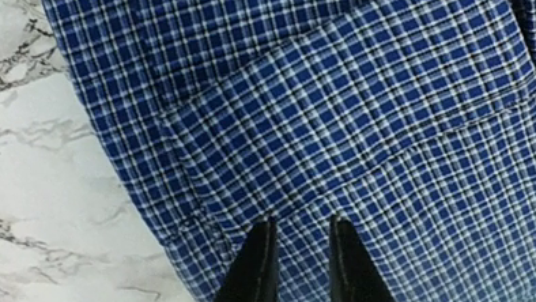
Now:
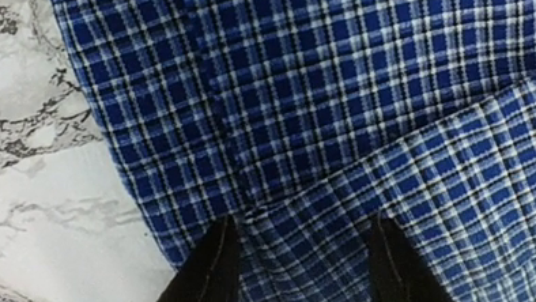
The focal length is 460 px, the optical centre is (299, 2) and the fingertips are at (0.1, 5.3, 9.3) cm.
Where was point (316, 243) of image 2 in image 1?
[213, 135]
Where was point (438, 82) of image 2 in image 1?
[297, 17]
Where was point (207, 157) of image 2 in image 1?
[136, 72]
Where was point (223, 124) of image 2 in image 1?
[146, 44]
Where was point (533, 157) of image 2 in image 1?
[372, 70]
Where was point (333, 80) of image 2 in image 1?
[220, 14]
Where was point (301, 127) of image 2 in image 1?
[199, 48]
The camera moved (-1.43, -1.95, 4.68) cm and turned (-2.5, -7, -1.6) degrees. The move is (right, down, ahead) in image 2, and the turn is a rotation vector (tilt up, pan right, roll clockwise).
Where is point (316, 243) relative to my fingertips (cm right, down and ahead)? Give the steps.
In image 1: (213, 135)
Lens distortion: too large to triangulate
Depth by eye ~ 9.5 cm
Right of the camera ~ 0.4 cm
Down from the camera ~ 5.5 cm
From the fingertips = (right, down, depth) - fingertips = (0.4, 5.5, 9.5) - (0.1, 5.3, 9.3) = (0.3, 0.2, 0.2) cm
Would closing now pinch that exact spot? yes
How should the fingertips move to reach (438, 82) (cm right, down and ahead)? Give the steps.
In image 1: (297, 17)
Lens distortion: small
With the camera's turn undone = (297, 17) rotated by (2.5, 7, 1.6) degrees = (353, -2)
Disparity in x = 353 - 438 = -85 px
Pixels from centre = 353 - 299 = 54 px
Depth = (focal length * move right - pixels from centre * move ahead) / disparity = (460 * (-1.43) - 54 * 4.68) / (-85) = (-657.8 - 252.72) / (-85) = -910.52 / (-85) = 10.7 cm
Right of the camera ~ 3.4 cm
Down from the camera ~ 1.9 cm
From the fingertips = (right, down, depth) - fingertips = (3.4, 1.9, 10.7) - (0.1, 5.3, 9.3) = (3.3, -3.4, 1.4) cm
Would closing now pinch that exact spot? no
